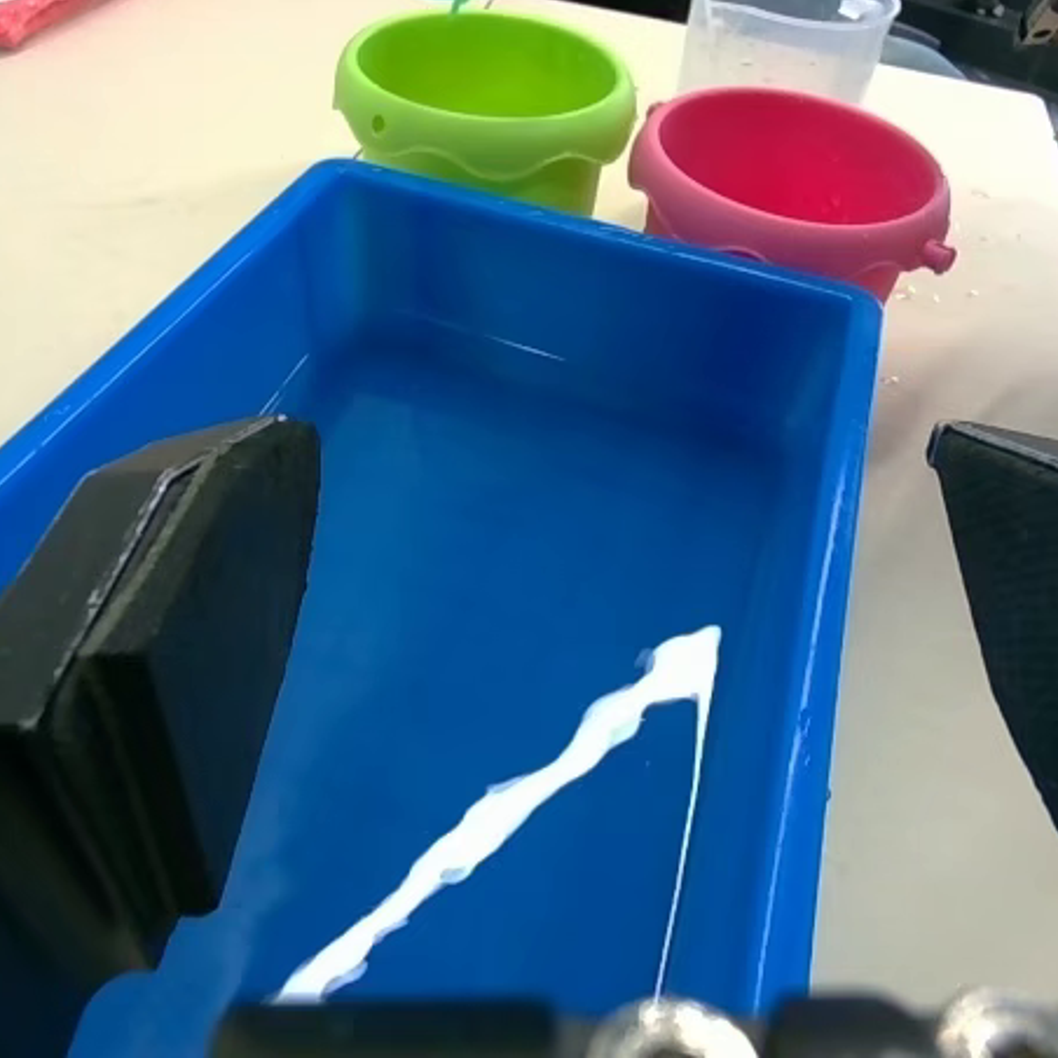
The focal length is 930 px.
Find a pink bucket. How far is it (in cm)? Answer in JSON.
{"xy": [722, 139], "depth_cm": 36.1}
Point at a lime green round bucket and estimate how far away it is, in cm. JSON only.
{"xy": [462, 80], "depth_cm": 38.7}
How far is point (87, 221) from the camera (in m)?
0.399
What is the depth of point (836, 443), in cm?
22.5
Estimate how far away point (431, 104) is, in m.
0.382
